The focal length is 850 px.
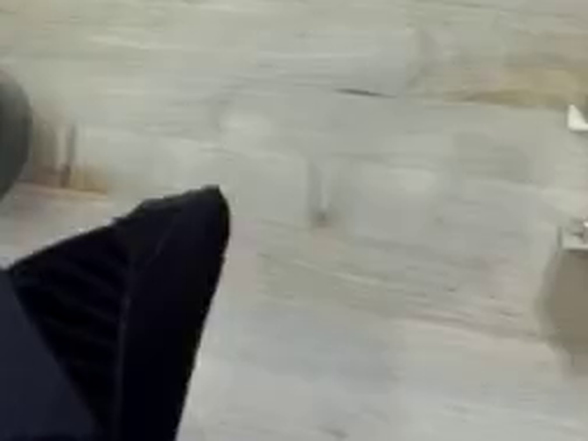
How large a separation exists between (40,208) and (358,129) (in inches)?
9.58

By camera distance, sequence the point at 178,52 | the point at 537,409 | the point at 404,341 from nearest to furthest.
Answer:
the point at 537,409 < the point at 404,341 < the point at 178,52

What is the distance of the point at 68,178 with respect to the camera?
63.3 centimetres

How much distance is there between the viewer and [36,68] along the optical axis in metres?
0.65

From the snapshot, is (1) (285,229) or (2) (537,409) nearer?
(2) (537,409)

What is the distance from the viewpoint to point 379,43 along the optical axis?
1.780ft

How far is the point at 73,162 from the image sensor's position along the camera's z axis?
0.63 meters

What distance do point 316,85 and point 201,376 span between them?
20.3cm

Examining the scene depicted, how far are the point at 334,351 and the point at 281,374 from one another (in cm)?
3.9

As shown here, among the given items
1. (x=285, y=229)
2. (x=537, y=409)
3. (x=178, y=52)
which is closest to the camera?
(x=537, y=409)

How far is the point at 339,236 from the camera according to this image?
0.54m

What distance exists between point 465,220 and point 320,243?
9.5cm

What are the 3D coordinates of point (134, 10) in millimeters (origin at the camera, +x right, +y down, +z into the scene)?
(-113, -151, 623)

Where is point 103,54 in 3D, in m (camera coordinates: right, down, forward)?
(-0.135, -0.120, 0.631)

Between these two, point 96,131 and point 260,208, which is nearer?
point 260,208

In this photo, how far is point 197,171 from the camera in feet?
1.94

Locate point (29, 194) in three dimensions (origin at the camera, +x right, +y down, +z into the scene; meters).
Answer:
(-0.187, -0.020, 0.646)

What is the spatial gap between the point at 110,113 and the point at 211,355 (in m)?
0.19

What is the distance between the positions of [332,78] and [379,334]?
16.7 centimetres

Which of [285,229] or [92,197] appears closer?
[285,229]

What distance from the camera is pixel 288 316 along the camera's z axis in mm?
554

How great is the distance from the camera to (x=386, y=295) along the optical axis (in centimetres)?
52.8

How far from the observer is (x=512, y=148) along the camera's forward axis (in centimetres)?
50.1
